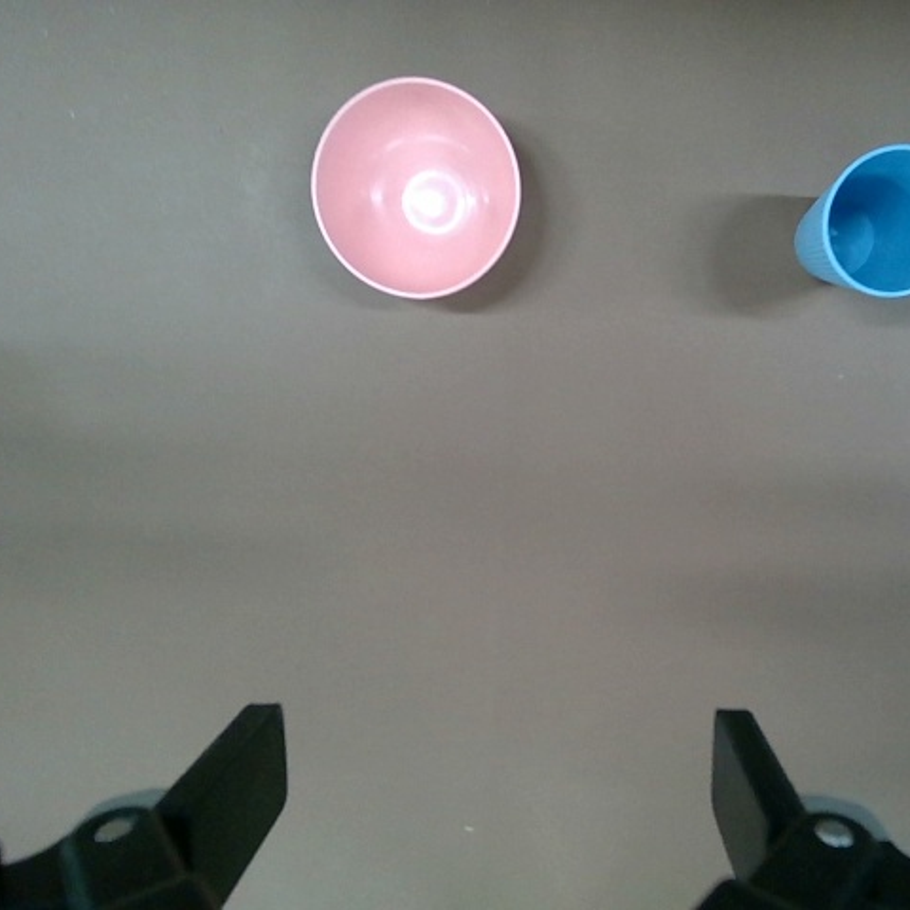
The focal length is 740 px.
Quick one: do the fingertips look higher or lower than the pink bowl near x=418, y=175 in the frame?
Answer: Lower.
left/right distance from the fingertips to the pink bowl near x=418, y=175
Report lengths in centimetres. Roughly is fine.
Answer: 8 cm to the left.
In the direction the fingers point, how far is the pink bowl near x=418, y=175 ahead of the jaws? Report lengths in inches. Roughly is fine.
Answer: Approx. 15 in.
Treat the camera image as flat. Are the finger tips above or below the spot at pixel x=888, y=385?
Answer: Below.
